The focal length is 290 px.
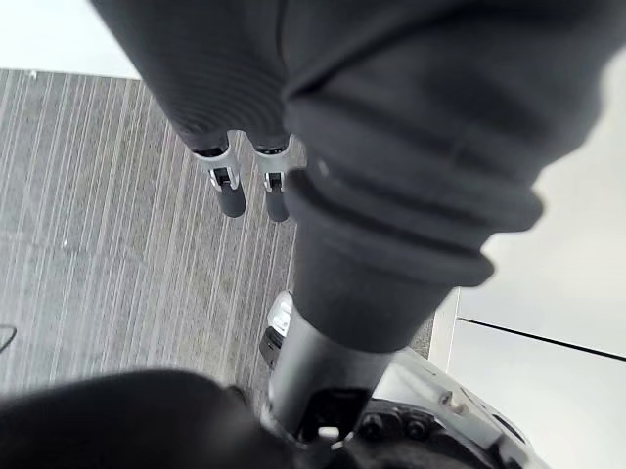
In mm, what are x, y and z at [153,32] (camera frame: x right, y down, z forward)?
(-35, -44, 61)

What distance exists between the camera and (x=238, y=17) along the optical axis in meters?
0.061

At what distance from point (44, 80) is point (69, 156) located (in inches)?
7.96

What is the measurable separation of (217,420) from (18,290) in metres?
0.884

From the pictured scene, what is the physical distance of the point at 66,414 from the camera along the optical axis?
0.159ft

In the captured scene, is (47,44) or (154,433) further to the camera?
(47,44)

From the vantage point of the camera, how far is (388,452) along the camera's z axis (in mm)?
109

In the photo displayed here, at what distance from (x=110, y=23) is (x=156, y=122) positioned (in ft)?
2.433

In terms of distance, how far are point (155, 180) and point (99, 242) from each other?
0.186 metres

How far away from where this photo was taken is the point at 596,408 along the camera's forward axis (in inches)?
8.63

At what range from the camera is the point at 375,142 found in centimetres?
6.2

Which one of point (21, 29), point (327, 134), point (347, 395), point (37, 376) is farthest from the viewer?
point (37, 376)

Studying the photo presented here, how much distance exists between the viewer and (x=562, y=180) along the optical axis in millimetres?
286

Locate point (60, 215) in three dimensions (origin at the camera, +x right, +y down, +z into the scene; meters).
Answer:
(-0.592, -0.064, 0.665)

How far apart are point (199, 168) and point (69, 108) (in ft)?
1.101

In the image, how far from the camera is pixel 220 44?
0.208ft

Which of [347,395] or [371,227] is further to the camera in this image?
[347,395]

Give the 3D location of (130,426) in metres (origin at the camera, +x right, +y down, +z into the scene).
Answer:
(-0.034, 0.033, 0.053)

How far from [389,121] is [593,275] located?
0.275m

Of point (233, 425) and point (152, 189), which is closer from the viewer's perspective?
point (233, 425)

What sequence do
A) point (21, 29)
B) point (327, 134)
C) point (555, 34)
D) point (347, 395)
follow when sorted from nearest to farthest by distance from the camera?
point (555, 34) → point (327, 134) → point (347, 395) → point (21, 29)

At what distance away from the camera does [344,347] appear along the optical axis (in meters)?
0.080

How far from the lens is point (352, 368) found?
3.28 inches
